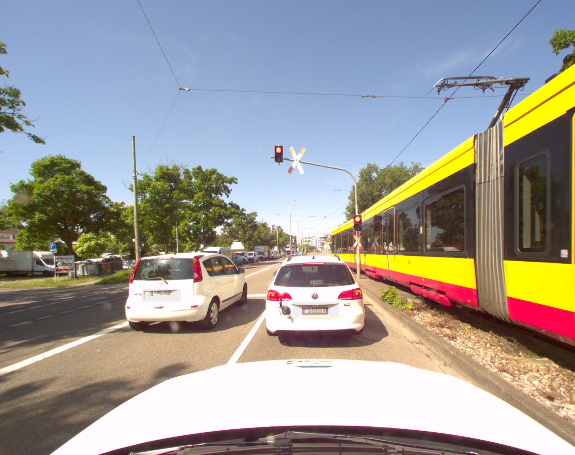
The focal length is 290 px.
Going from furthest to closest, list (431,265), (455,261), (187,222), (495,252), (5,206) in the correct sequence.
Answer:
(187,222) > (5,206) > (431,265) > (455,261) > (495,252)

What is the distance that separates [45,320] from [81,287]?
11.8 meters

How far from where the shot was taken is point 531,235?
132 inches

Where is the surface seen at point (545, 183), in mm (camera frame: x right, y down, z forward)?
(3023, -506, 3218)

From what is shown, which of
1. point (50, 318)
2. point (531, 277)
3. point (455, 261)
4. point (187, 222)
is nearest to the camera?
point (531, 277)

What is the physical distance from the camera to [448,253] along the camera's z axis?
18.5 feet

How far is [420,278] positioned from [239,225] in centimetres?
5071

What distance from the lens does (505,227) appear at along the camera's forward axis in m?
3.92

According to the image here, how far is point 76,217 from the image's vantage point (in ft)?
89.4

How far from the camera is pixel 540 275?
3.18m

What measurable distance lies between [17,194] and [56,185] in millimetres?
2671

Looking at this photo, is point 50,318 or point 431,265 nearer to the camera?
point 431,265

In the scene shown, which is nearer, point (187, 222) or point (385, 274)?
point (385, 274)

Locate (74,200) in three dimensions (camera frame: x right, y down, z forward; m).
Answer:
(-15.70, -1.85, 22.80)

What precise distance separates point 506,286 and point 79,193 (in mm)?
26917

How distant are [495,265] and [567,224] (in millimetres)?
1326

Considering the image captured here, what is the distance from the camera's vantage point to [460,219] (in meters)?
5.22

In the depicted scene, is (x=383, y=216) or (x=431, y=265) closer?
(x=431, y=265)

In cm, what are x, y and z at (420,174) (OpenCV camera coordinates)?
(334, -128, 711)

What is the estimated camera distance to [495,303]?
4087mm

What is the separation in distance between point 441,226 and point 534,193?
6.46 feet

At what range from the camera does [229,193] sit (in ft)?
121

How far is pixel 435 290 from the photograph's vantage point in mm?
6151
